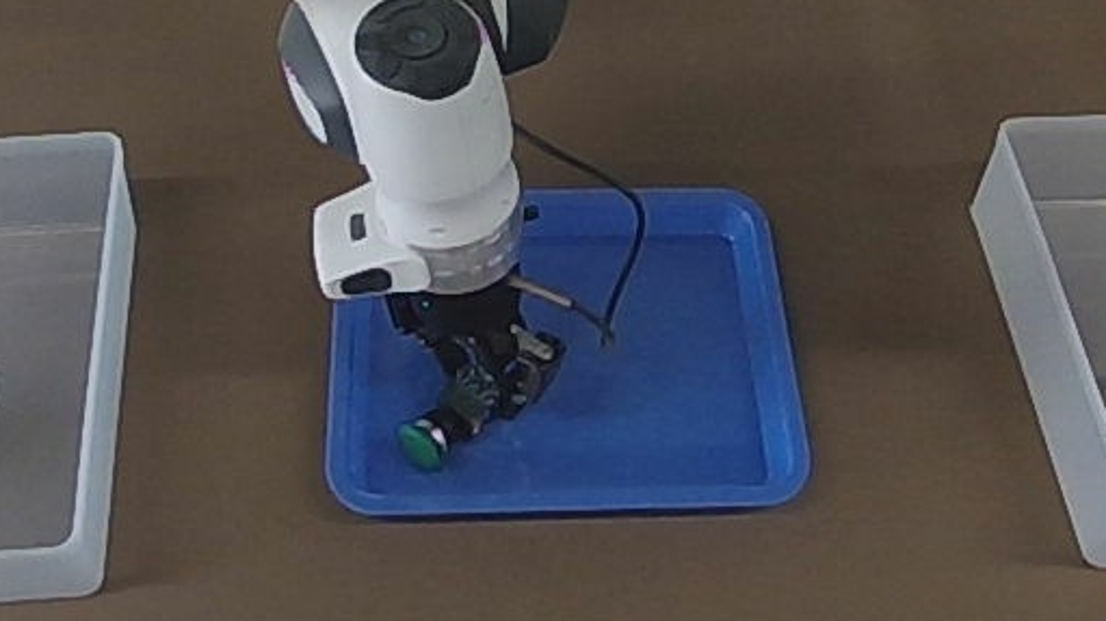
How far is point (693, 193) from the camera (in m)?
1.055
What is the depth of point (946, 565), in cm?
90.2
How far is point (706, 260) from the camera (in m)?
1.043
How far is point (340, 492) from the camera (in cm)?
90.6
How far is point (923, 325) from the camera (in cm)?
101.4
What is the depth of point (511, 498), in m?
0.908
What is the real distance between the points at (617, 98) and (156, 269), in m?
0.408
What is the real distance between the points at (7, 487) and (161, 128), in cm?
32.5
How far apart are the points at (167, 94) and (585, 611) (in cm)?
56.0
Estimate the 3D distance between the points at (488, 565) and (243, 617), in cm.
16.4
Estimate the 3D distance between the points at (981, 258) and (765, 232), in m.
0.171
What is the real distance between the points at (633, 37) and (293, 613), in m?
0.575
